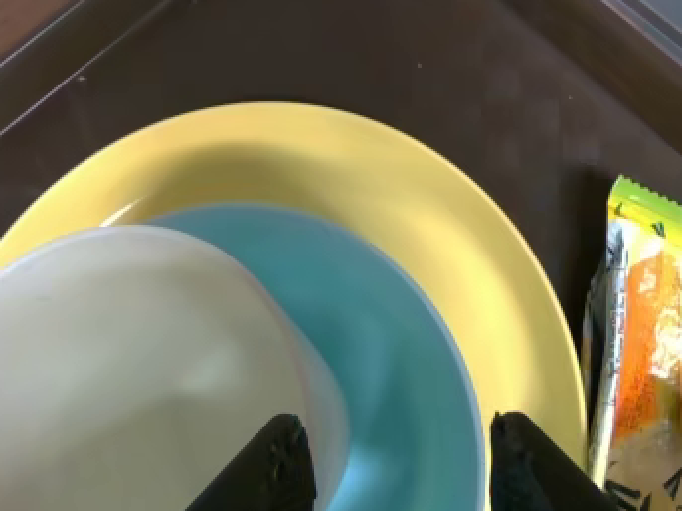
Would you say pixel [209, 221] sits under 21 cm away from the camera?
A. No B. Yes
B. Yes

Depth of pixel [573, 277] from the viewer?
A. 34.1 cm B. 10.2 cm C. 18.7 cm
C. 18.7 cm

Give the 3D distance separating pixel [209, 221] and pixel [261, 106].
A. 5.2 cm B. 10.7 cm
A. 5.2 cm

